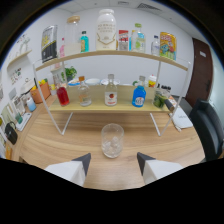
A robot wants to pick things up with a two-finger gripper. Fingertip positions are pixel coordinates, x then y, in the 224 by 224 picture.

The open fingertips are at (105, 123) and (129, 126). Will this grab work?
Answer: No

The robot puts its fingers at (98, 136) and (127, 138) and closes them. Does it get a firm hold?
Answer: Yes

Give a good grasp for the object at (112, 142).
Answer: [[98, 137], [126, 138]]

